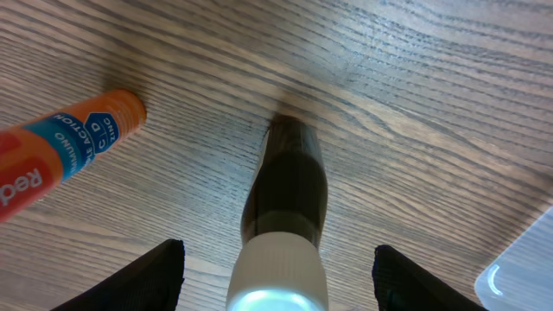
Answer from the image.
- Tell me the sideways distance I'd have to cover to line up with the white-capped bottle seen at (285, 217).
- right 3mm
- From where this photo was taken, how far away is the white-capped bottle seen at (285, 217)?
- 91mm
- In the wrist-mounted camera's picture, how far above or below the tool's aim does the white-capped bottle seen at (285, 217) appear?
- up 15mm
